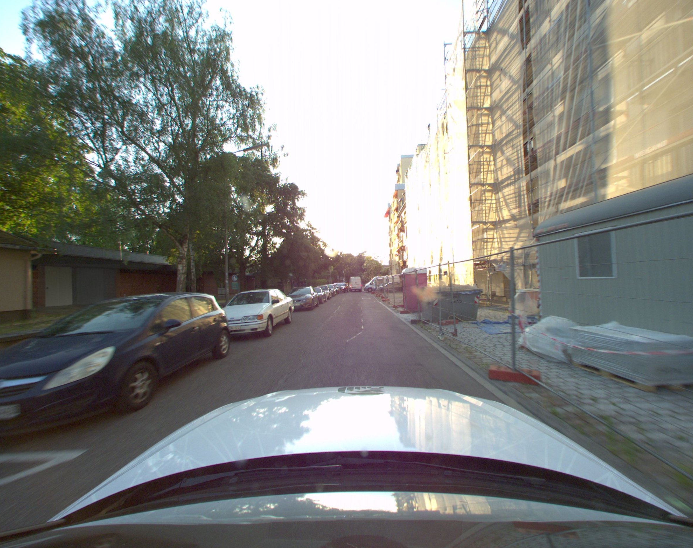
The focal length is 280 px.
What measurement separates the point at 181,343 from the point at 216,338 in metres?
1.33

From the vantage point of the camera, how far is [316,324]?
10636mm

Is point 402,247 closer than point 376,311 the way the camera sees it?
No

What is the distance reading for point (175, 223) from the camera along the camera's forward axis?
1219 cm

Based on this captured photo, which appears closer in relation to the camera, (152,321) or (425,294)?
(152,321)

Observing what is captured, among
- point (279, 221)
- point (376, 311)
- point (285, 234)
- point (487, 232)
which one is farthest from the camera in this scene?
point (285, 234)

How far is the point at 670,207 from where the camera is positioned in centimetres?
380

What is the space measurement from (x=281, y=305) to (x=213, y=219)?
614 centimetres

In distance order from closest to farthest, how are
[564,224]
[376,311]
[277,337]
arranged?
[564,224] → [277,337] → [376,311]

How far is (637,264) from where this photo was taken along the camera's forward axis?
4272 mm

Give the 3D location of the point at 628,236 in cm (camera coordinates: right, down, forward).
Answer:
(453, -60, 439)

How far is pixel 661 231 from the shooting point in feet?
12.8

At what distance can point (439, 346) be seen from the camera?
681 cm

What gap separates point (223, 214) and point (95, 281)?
18.3m

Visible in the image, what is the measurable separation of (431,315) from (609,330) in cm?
633

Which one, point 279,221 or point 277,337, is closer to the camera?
point 277,337

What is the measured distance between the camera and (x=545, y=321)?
17.8 ft

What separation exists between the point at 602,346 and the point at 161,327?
6.59 m

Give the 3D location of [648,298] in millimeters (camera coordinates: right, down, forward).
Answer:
(4603, 370, 4142)

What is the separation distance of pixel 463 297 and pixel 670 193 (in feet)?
21.3

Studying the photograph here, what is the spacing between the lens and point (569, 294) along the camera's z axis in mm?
5647

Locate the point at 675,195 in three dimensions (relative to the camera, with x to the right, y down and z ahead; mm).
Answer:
(4508, -1060, 3722)

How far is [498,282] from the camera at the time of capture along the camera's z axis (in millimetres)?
17297
